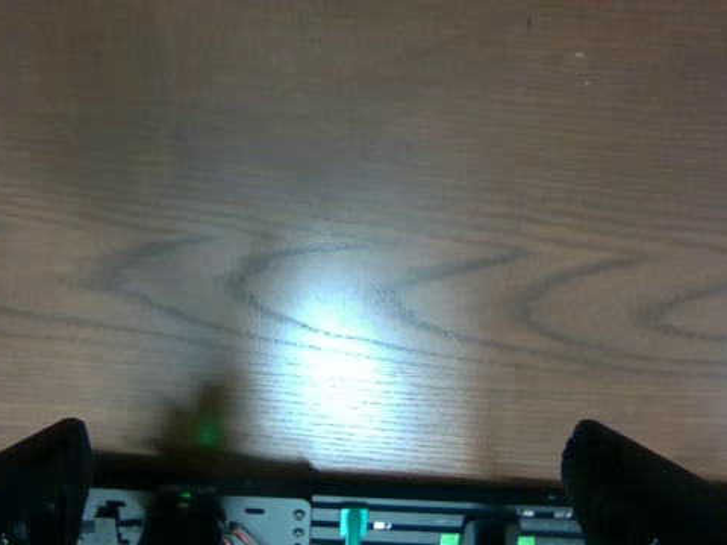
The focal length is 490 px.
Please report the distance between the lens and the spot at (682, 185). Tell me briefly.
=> Its depth is about 34.9cm.
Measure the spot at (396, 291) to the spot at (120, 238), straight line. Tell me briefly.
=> About 19.7cm.
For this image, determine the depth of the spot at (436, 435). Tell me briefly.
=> Looks like 40.4cm.
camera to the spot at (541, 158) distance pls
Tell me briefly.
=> Roughly 33.4cm from the viewpoint.
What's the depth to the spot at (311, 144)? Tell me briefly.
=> Roughly 31.8cm.
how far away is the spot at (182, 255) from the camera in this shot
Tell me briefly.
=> 33.5cm from the camera.
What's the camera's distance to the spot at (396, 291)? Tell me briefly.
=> Looks like 35.8cm.
